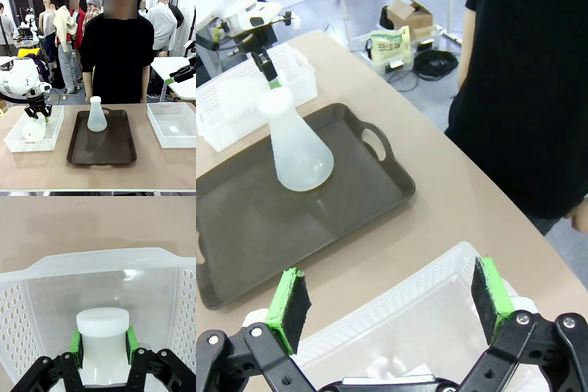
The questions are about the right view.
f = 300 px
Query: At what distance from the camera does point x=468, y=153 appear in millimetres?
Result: 609 mm
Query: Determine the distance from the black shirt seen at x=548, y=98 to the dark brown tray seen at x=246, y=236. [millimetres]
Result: 535 mm
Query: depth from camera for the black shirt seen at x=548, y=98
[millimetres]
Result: 388 mm
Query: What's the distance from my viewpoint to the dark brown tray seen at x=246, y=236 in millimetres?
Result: 457 mm
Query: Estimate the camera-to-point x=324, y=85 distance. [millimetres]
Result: 672 mm
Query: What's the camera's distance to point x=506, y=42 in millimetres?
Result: 389 mm
